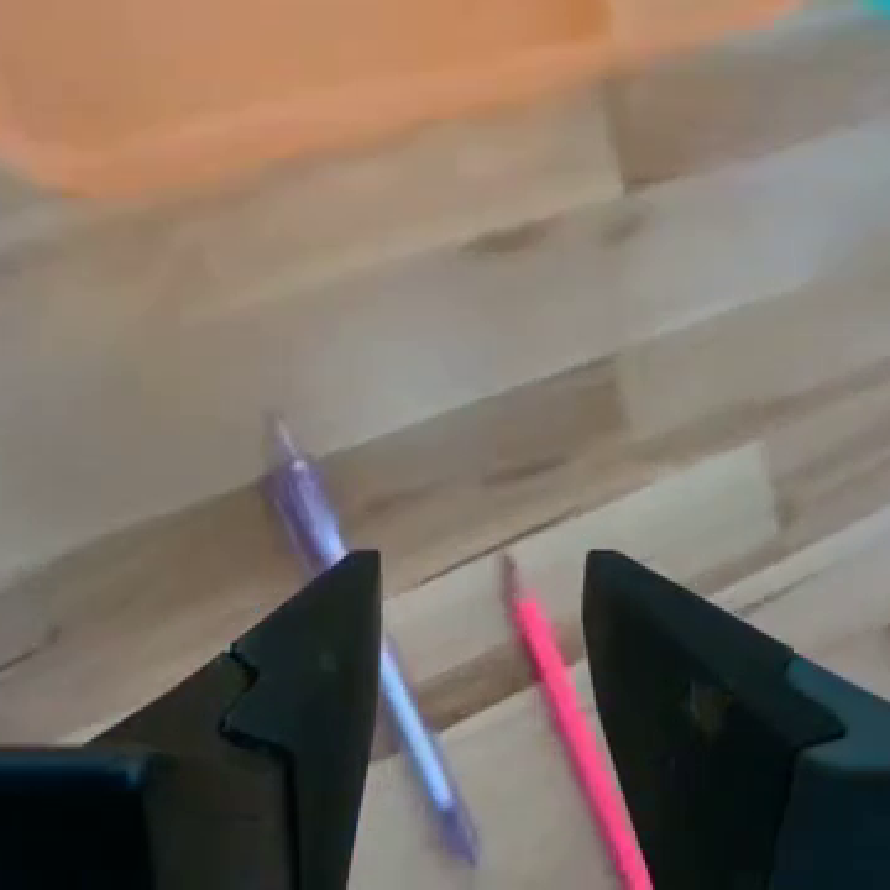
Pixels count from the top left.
The pink stick seen at (567,718) is located 15.6 cm from the end effector's fingertips.
From the hand's current position, the purple pen seen at (307,512) is to the left.
The purple pen seen at (307,512) sits 21.7 cm from the camera.
